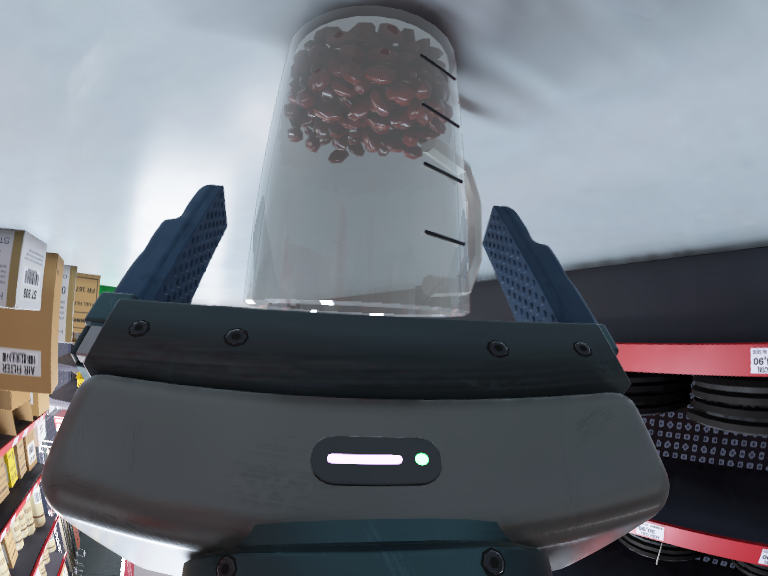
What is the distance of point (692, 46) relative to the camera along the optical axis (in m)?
0.11

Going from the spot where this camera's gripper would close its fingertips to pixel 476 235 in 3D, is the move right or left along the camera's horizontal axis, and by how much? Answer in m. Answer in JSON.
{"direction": "right", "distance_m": 0.058}

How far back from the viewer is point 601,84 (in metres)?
0.15

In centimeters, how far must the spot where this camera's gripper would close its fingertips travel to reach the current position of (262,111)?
10.0

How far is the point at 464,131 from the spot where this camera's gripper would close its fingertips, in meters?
0.10

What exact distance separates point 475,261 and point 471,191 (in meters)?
0.04

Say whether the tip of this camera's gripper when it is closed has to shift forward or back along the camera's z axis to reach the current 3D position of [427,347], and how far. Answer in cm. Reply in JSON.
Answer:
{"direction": "back", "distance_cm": 8.6}

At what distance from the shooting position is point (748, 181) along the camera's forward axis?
0.21 m

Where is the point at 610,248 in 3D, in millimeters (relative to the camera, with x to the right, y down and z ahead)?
(313, -55, 487)

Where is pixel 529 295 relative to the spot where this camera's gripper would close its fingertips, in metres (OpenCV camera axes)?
(0.058, 0.033, -0.036)

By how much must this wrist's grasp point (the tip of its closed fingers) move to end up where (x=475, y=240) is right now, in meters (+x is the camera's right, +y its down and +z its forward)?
(0.058, 0.006, 0.040)

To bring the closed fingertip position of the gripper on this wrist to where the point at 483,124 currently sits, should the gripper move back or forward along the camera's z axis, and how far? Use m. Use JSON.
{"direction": "forward", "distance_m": 0.049}

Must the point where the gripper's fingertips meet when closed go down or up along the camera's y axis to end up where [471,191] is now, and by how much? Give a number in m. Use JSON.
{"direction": "up", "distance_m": 0.020}

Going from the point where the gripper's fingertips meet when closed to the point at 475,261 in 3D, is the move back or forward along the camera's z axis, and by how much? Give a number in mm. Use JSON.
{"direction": "forward", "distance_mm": 38}

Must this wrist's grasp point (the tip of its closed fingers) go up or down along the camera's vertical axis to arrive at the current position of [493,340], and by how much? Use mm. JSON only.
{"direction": "down", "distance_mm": 41}

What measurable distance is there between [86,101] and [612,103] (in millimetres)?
291

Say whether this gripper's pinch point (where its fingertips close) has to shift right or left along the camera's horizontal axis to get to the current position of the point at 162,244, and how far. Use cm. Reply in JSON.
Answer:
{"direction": "left", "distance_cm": 5.9}

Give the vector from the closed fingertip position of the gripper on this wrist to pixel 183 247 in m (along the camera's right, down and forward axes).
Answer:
(-0.052, 0.018, -0.049)

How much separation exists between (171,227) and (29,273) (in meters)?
0.67

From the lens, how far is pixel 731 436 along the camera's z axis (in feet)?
1.95
